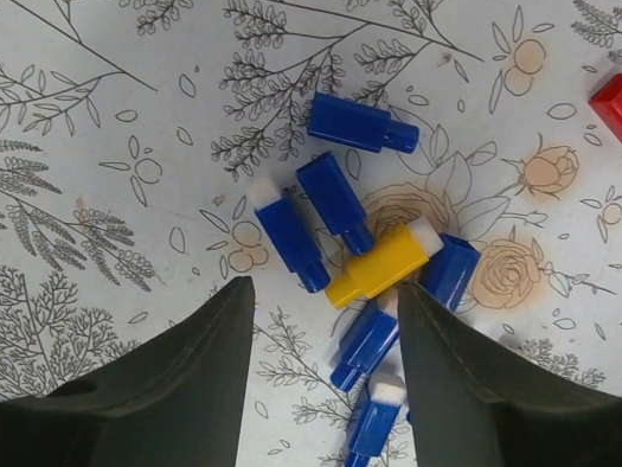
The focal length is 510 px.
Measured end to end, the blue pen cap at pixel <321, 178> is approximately 3 centimetres.
